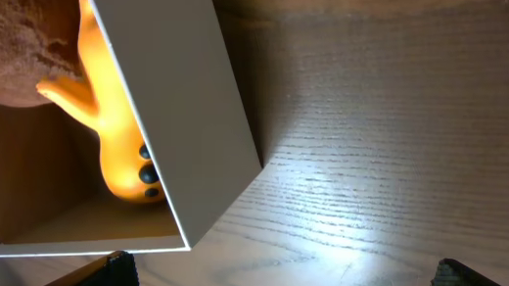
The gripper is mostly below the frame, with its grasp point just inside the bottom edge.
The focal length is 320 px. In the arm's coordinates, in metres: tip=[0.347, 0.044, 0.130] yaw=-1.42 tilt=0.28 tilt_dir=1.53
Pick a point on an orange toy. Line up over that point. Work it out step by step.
Orange toy: at (93, 100)
Going straight down, the gripper lands at: (339, 142)
Offset right in the image ≈ -0.145 m
Offset up in the image ≈ 0.032 m
Image right, in the arm's axes = (cos(yaw), sin(yaw)) = (cos(-1.42), sin(-1.42)) = (0.150, -0.989)
Image up, in the arm's axes = (-sin(yaw), cos(yaw)) = (0.989, 0.150)
Move = offset right * image right + offset up * image up = -0.145 * (0.150, -0.989) + 0.032 * (0.989, 0.150) = (0.010, 0.148) m
New position = tip + move = (0.347, 0.044) + (0.010, 0.148) = (0.357, 0.192) m
Length of the move = sqrt(0.010^2 + 0.148^2) = 0.148 m
Lined up to begin with (within 0.02 m)? 0.148 >= 0.02, so no
